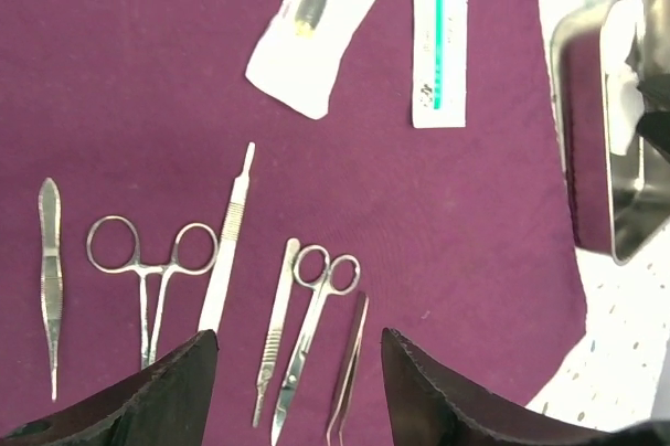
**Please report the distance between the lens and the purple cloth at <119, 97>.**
Approx. 19.7 centimetres

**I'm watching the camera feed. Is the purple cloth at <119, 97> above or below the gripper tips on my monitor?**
Above

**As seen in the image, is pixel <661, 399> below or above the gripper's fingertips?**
Below

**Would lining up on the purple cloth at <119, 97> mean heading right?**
No

